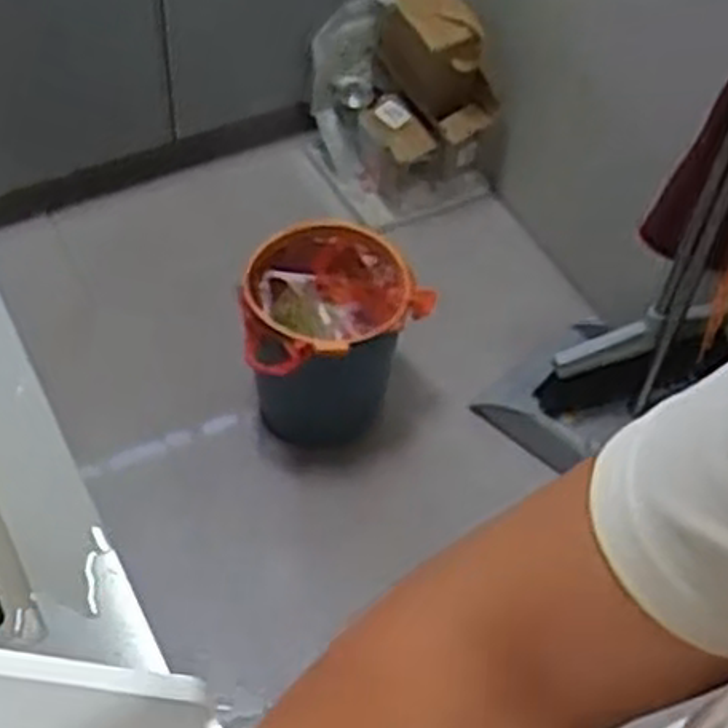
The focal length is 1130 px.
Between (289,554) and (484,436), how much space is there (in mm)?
376

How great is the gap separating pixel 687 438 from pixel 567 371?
1462mm

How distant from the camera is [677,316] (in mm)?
1796

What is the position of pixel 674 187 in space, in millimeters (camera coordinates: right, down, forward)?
(446, -252, 1697)

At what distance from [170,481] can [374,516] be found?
0.343m

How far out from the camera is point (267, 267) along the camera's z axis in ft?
5.769

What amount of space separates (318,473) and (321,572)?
0.540 feet

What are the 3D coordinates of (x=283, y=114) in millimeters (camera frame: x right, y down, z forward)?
(-169, -507, 2337)

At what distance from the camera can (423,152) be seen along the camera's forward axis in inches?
89.12

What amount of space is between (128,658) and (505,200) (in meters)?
1.827

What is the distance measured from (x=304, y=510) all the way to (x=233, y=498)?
0.387 ft

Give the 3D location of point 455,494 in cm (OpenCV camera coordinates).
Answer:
(15.0, 21.8, 187.6)

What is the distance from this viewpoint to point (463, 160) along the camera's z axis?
7.784 feet

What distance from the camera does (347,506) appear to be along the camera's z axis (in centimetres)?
186.1

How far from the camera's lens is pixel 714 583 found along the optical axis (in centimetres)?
35.3

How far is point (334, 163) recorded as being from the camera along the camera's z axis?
2345 millimetres

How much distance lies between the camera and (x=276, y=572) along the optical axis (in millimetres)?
1834

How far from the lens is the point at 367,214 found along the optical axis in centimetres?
239.7
